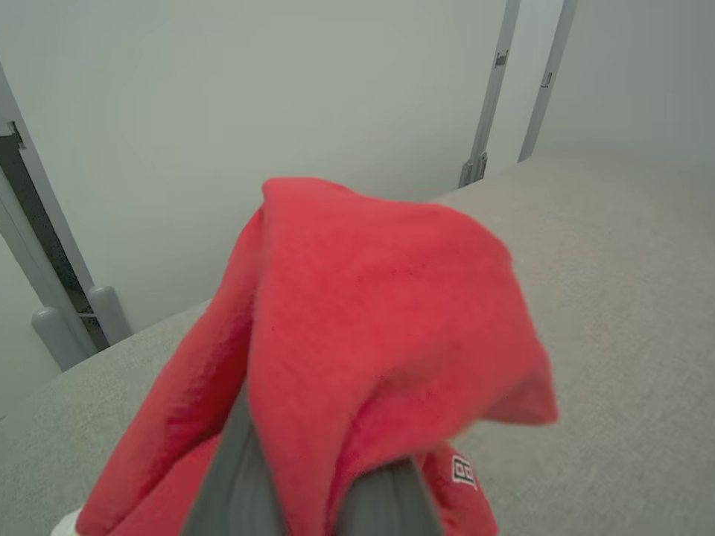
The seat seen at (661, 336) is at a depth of 33.4 cm.
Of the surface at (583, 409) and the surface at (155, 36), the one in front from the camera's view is the surface at (583, 409).
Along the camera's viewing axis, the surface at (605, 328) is 33.7 cm out.
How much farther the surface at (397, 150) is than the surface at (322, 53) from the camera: 25.8 cm.
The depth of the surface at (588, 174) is 66.1 cm.
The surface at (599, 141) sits 86.2 cm from the camera.
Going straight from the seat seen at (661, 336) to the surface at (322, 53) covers 58.3 cm.
